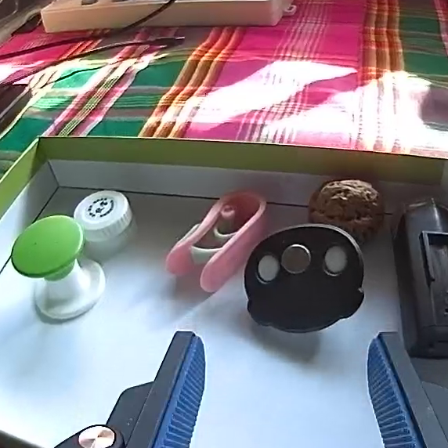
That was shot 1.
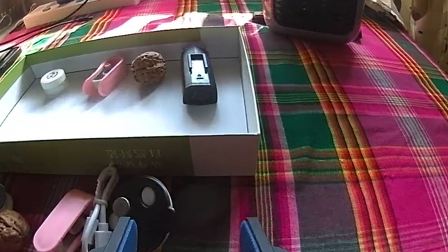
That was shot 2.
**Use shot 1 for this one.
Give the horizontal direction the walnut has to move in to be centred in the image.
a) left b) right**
a) left

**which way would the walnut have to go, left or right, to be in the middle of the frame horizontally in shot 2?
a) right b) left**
a) right

